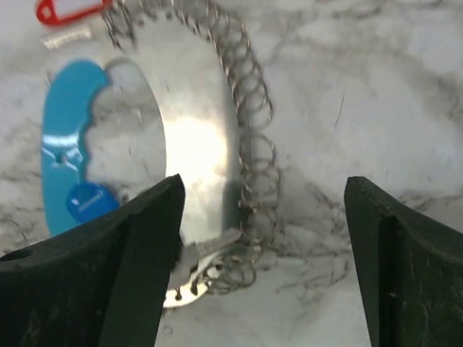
| sideways offset of the red tag @ <78, 0> from fingertips | Left 11.7 centimetres. |
| end effector advance needed to reach the blue tag @ <91, 200> | 2.5 centimetres. |
| the silver key @ <196, 251> left-right relation to gripper | Left. |
| lateral correction for the blue tag @ <91, 200> | Left. |
